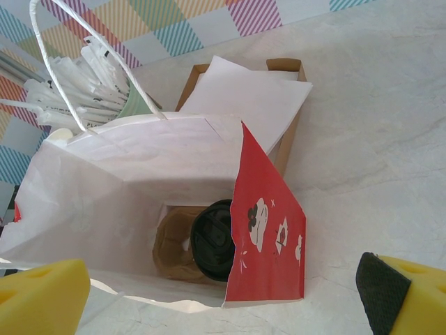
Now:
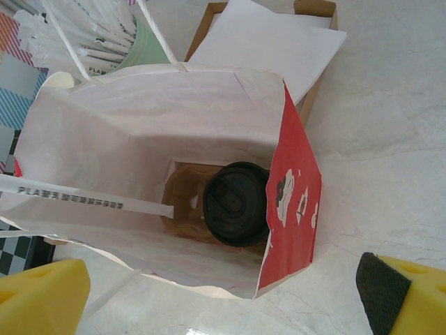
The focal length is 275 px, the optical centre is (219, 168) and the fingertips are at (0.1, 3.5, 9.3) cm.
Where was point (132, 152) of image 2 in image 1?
[124, 197]
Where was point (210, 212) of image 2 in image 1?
[198, 249]
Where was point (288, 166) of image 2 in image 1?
[259, 195]
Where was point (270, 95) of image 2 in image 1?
[237, 135]
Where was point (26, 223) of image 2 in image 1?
[21, 263]
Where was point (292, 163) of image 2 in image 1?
[262, 193]
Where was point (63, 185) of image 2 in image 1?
[58, 228]
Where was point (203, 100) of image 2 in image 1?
[184, 143]
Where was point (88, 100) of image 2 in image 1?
[84, 149]
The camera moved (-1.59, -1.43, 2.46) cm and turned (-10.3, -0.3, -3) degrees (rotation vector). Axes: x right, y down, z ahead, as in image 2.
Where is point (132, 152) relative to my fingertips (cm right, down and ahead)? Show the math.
Same point in image 1: (124, 197)
Lens distortion: small
Corrected for the turn = (124, 197) rotated by (10.3, 0.3, 3) degrees = (126, 142)
Shift in y = 142 - 152 = -10 px
Pixels from centre = 142 - 168 = -26 px
Depth = (focal length * move down - pixels from centre * move ahead) / shift = (275 * (-1.43) - (-26) * 2.46) / (-10) = (-393.25 - (-63.96)) / (-10) = -329.29 / (-10) = 32.9 cm
Right of the camera = (x - centre x) * depth / focal length = (132 - 219) * 32.9 / 275 = -10.4 cm
Down from the camera = (y - centre y) * depth / focal length = (152 - 168) * 32.9 / 275 = -1.9 cm
Offset = (right, down, depth) - fingertips = (-10.4, -1.9, 32.9) - (0.1, 3.5, 9.3) = (-10.5, -5.4, 23.6) cm
Is that point where the fingertips would close? no
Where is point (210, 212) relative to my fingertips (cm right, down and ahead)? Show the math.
Same point in image 1: (198, 249)
Lens distortion: small
Corrected for the turn = (198, 249) rotated by (10.3, 0.3, 3) degrees = (197, 196)
Shift in y = 196 - 212 = -16 px
Pixels from centre = 196 - 168 = 28 px
Depth = (focal length * move down - pixels from centre * move ahead) / shift = (275 * (-1.43) - 28 * 2.46) / (-16) = (-393.25 - 68.88) / (-16) = -462.13 / (-16) = 28.9 cm
Right of the camera = (x - centre x) * depth / focal length = (210 - 219) * 28.9 / 275 = -0.9 cm
Down from the camera = (y - centre y) * depth / focal length = (212 - 168) * 28.9 / 275 = 4.6 cm
Offset = (right, down, depth) - fingertips = (-0.9, 4.6, 28.9) - (0.1, 3.5, 9.3) = (-1.0, 1.1, 19.6) cm
Is that point where the fingertips would close? no
